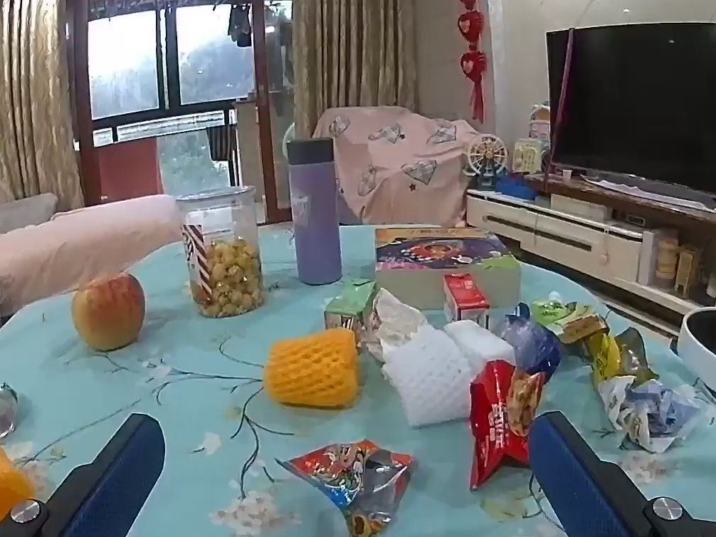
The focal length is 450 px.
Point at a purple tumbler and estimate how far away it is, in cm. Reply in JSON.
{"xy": [311, 158], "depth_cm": 57.0}
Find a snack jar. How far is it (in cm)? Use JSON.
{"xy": [220, 223], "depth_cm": 52.9}
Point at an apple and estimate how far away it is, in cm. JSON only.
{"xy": [109, 309], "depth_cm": 46.9}
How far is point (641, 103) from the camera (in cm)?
151.8
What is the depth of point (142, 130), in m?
3.646
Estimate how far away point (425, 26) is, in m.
2.983
